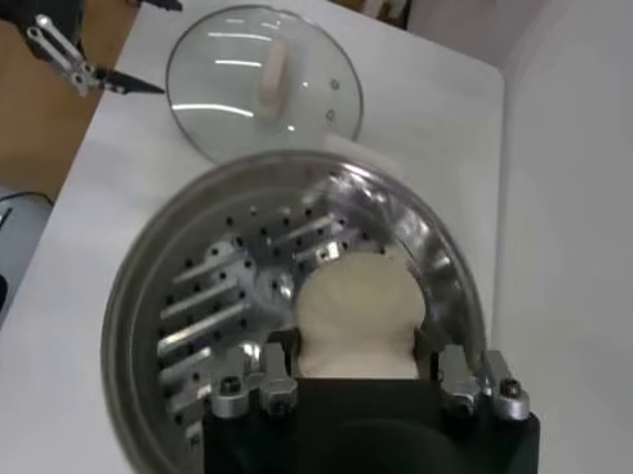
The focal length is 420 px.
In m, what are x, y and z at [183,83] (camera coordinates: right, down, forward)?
(-0.184, -0.214, 0.595)

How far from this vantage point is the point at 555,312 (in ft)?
1.613

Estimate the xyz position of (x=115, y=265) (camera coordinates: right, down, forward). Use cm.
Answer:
(-23.7, 3.4, 50.8)

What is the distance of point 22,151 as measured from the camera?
1.242 metres

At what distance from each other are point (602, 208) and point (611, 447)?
0.249 meters

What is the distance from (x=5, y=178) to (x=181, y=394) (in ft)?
3.863

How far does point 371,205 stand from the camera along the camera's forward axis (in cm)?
40.5

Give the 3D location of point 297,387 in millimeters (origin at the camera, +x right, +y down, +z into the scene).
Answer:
(-7, 54, 152)

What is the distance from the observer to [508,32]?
76.3cm

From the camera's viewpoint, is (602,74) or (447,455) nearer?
(447,455)

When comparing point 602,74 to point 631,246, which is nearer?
point 631,246

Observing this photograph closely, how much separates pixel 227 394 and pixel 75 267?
43.4cm

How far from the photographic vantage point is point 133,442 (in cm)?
28.0

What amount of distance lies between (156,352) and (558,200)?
502 millimetres

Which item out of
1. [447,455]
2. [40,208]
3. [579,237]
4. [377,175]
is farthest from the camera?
[40,208]

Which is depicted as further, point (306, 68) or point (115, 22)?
point (115, 22)

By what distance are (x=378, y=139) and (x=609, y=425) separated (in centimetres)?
45.0

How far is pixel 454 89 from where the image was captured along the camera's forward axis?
2.278ft

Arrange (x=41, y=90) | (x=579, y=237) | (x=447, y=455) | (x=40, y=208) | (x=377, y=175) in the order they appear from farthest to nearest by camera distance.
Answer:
(x=41, y=90) > (x=40, y=208) > (x=579, y=237) > (x=377, y=175) > (x=447, y=455)

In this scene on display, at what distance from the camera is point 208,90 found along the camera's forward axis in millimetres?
599

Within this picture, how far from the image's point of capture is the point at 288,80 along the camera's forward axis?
618 millimetres

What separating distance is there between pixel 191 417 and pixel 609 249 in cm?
44.9

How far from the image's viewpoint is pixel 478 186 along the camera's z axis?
651 millimetres
